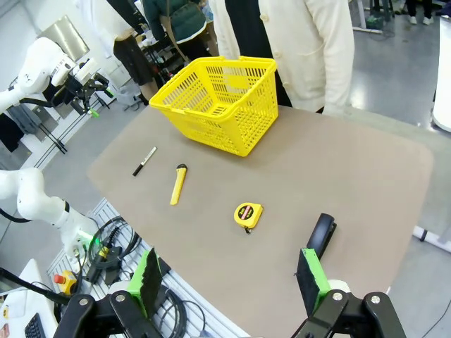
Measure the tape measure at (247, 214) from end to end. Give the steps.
Real size: about 6.1 cm
Edges: (242, 226), (252, 203)
Apparent size = sqrt((252 - 242)^2 + (226 - 203)^2) = 25 px
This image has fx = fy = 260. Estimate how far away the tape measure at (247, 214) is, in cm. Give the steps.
Depth = focal length * real size / apparent size = 260 * 6.1 / 25 = 63.4 cm
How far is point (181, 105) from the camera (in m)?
0.84
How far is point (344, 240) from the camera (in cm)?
47.4
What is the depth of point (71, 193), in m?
2.71
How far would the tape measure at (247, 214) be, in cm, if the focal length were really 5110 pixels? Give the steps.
Depth = focal length * real size / apparent size = 5110 * 6.1 / 25 = 1246.8 cm
